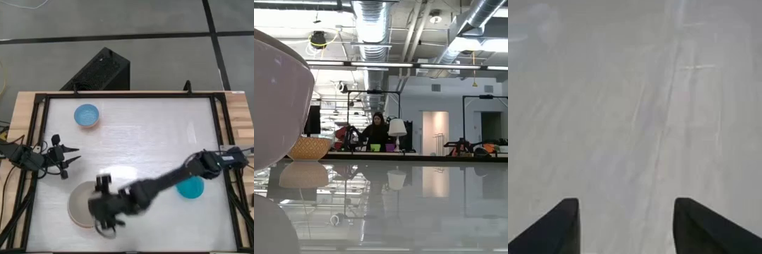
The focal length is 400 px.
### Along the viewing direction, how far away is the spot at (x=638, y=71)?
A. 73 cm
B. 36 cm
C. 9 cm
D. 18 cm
B

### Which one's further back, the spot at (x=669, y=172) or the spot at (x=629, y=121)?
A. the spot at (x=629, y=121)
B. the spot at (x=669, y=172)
A

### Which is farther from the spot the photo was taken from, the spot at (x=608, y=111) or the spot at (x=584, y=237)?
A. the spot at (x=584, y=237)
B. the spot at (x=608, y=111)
B

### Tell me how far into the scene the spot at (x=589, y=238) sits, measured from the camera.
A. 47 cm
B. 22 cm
B

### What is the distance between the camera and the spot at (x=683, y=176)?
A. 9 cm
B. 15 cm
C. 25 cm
C

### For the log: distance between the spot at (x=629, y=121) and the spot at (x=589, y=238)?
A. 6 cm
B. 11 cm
B

